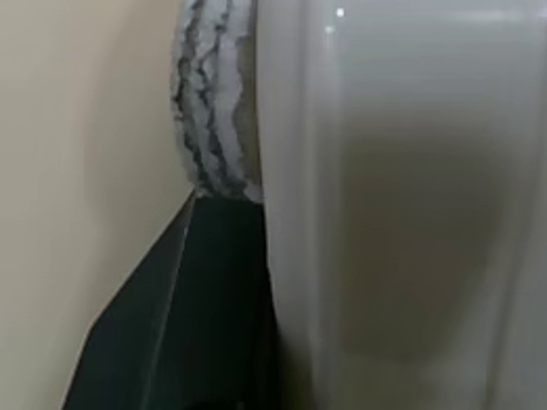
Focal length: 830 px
What depth does the camera see point column 99, row 329 at? -> It's roughly 6.8 cm from the lens.
Has point column 472, row 95 got more than 3 cm of space between it and the camera? -> Yes
I'd like the distance from the camera to point column 147, row 298. -> Maybe 6.9 cm.
please estimate depth for point column 202, row 26 -> It's about 6.3 cm away.
Please tell me the depth of point column 183, row 327 as seen from the camera. -> Roughly 6.5 cm.
Report the depth value at point column 491, row 247. -> About 5.5 cm from the camera.
